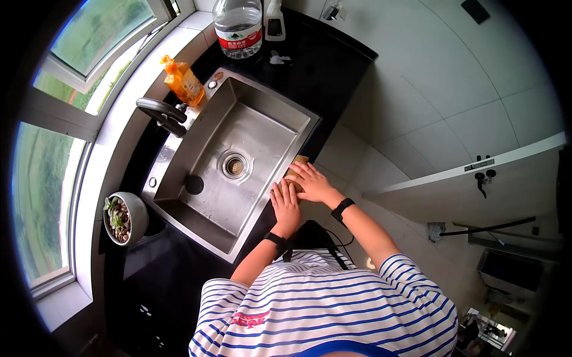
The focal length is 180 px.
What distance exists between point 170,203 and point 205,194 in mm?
172

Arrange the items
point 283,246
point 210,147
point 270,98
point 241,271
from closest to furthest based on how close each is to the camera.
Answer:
1. point 241,271
2. point 283,246
3. point 270,98
4. point 210,147

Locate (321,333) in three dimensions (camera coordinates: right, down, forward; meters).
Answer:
(0.034, 0.163, 0.161)

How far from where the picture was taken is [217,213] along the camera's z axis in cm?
76.1

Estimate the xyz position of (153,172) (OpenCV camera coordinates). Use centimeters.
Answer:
(-52.0, -7.2, 54.4)

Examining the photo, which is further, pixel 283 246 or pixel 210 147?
pixel 210 147

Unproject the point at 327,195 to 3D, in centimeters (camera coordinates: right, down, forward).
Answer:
(10.2, 1.2, 52.4)

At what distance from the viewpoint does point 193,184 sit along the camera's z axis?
2.401 ft

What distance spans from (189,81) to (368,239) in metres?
0.70

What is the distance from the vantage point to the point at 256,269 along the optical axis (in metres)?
0.41

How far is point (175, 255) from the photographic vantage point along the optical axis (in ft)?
1.80

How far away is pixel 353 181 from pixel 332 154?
0.29 m

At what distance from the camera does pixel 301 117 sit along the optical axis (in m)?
0.65

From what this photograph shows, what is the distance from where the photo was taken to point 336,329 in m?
0.16

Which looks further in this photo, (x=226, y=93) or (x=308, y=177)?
(x=226, y=93)

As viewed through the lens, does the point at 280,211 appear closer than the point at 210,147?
Yes

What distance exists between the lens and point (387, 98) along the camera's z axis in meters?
0.82

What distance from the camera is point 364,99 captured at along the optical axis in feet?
3.02

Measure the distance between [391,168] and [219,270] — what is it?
1.47m

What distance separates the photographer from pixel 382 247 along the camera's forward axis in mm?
367

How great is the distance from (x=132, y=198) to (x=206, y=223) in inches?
13.59

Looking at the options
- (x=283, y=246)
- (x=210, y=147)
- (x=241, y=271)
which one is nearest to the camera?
(x=241, y=271)

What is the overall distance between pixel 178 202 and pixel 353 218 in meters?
0.75
